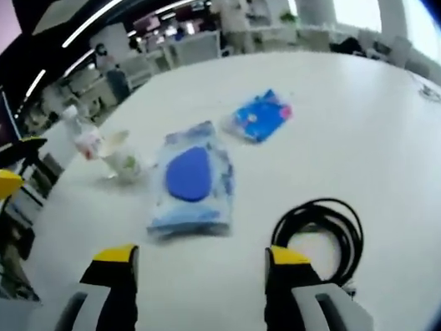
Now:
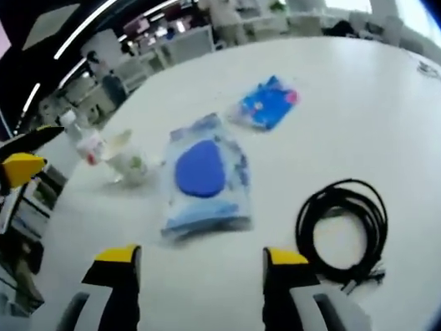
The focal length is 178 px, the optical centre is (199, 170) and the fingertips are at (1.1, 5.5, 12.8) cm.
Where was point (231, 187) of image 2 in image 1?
[216, 195]
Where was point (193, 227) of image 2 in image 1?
[176, 229]
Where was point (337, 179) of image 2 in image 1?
[317, 196]
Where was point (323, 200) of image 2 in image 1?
[301, 215]
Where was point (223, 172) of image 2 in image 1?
[210, 179]
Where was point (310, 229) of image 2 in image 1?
[284, 242]
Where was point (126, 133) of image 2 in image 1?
[123, 133]
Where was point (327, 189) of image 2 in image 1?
[307, 205]
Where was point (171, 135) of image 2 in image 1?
[166, 139]
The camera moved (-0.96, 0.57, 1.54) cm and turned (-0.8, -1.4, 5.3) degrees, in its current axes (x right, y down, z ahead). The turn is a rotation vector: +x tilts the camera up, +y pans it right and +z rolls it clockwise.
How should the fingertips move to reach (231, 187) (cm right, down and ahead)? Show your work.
Match in image 1: (216, 195)
Lens distortion: small
With the camera's turn undone = (216, 195) rotated by (0.8, 1.4, -5.3) degrees = (222, 191)
Shift in x = 222 - 231 = -9 px, too small to triangulate
Depth by eye ≈ 21.8 cm
Right of the camera = (x - centre x) × depth / focal length = (231 - 199) × 21.8 / 178 = 3.9 cm
Down from the camera = (y - centre y) × depth / focal length = (187 - 170) × 21.8 / 178 = 2.1 cm
Offset = (right, down, depth) - fingertips = (3.9, 2.1, 21.8) - (1.1, 5.5, 12.8) = (2.8, -3.4, 9.0) cm
Is that point where the fingertips would close? no
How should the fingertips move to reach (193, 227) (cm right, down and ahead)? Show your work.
Match in image 1: (176, 229)
Lens distortion: small
With the camera's turn undone = (176, 229) rotated by (0.8, 1.4, -5.3) degrees = (186, 228)
Shift in x = 186 - 193 = -7 px, too small to triangulate
Depth by eye ≈ 18.9 cm
Right of the camera ≈ -0.7 cm
Down from the camera ≈ 6.4 cm
Offset = (right, down, depth) - fingertips = (-0.7, 6.4, 18.9) - (1.1, 5.5, 12.8) = (-1.8, 0.9, 6.1) cm
Is that point where the fingertips would close? no
